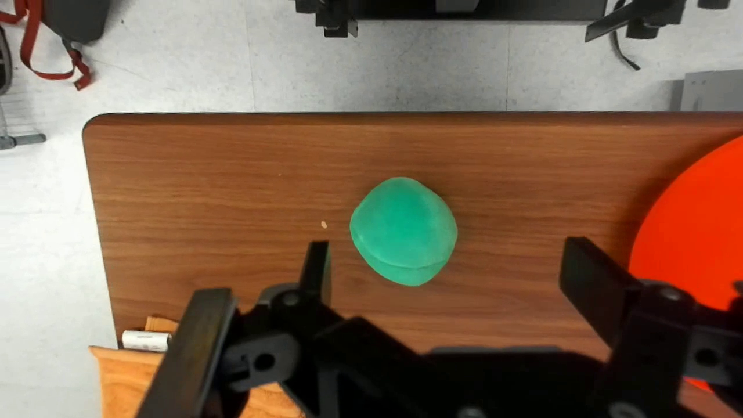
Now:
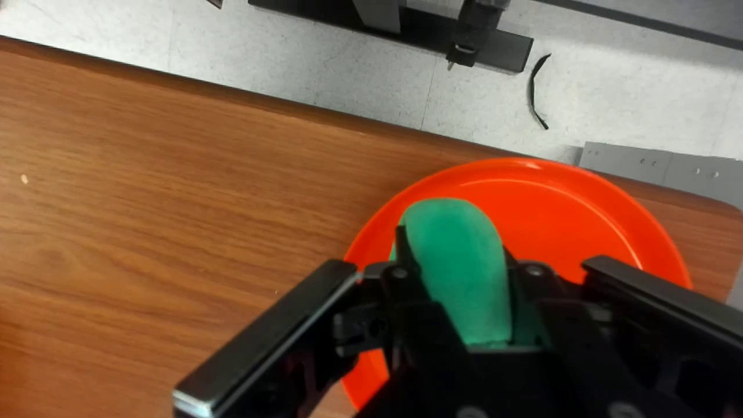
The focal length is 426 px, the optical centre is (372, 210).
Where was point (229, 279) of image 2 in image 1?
[513, 272]
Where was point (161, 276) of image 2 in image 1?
[452, 281]
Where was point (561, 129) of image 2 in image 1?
[653, 66]
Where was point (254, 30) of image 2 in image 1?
[327, 43]
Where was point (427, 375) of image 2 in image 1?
on the gripper
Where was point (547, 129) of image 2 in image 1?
[638, 69]
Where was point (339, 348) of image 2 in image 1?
on the gripper
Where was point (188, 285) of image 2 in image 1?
[477, 284]
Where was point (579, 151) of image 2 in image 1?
[678, 84]
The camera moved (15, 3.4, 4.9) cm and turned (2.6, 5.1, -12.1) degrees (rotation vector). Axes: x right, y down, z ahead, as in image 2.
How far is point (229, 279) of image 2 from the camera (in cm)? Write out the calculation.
Same point in image 1: (513, 272)
Lens distortion: small
Without the rotation = (513, 272) rotated by (-2.6, -5.1, 12.1) degrees = (456, 314)
Parallax in x = 456 − 229 = 227 px
Pixels from centre = 456 − 372 = 84 px
Depth = (focal length × move right − pixels from centre × move ahead) ÷ parallax = (426 × 15 − 84 × 4.9) ÷ 227 = (6390 − 411.6) ÷ 227 = 5978.4 ÷ 227 = 26.3 cm
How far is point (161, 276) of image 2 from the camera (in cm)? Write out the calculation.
Same point in image 1: (452, 281)
Lens distortion: small
Without the rotation = (452, 281) rotated by (-2.6, -5.1, 12.1) degrees = (396, 311)
Parallax in x = 396 − 161 = 235 px
Pixels from centre = 396 − 372 = 24 px
Depth = (focal length × move right − pixels from centre × move ahead) ÷ parallax = (426 × 15 − 24 × 4.9) ÷ 235 = (6390 − 117.6) ÷ 235 = 6272.4 ÷ 235 = 26.7 cm
